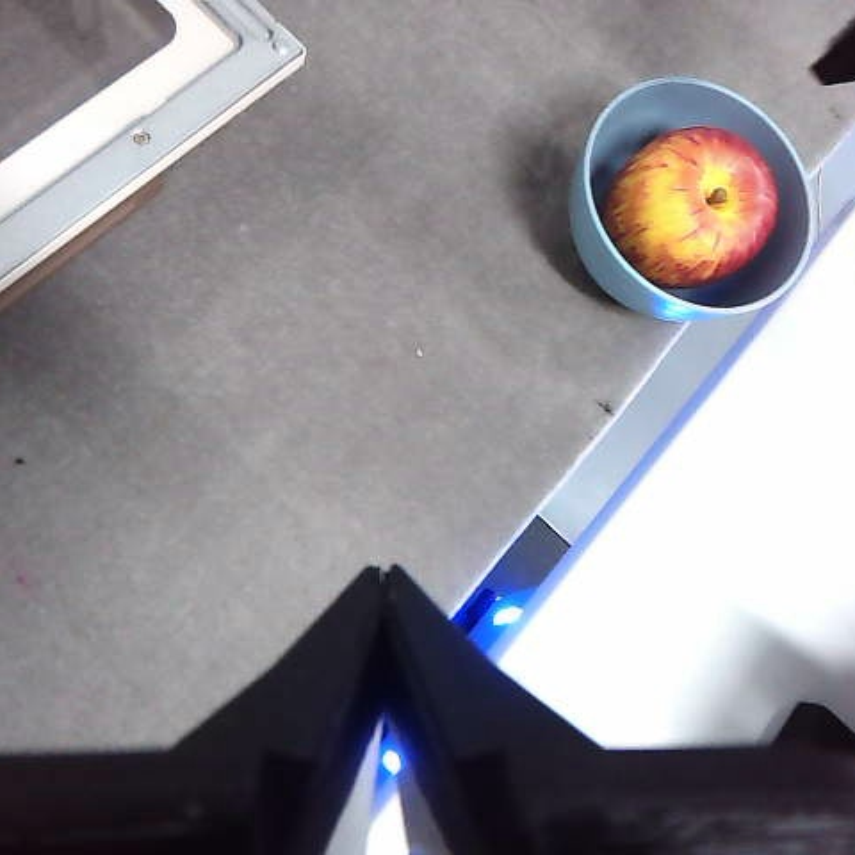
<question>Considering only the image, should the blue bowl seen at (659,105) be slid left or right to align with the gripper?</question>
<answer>left</answer>
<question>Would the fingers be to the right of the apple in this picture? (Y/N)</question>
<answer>N</answer>
